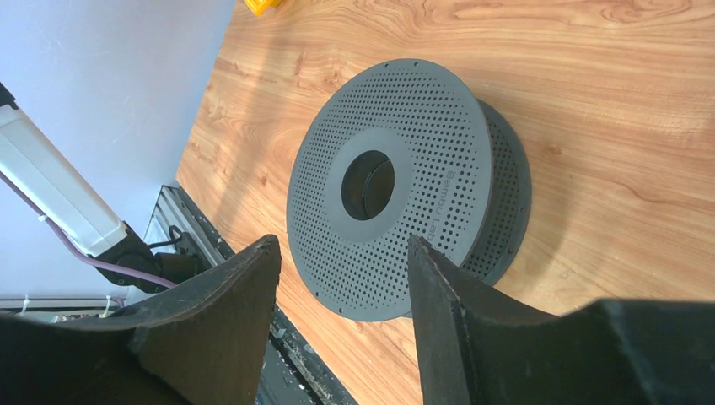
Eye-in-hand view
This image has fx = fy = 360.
Question: Should the jaws be shifted right to match up with the perforated grey spool at x=438, y=126?
(a) Yes
(b) No
Answer: (a)

Question: Forward distance along the gripper's pointing direction, fingertips to the perforated grey spool at x=438, y=126?
(a) 11 cm
(b) 22 cm
(c) 44 cm
Answer: (a)

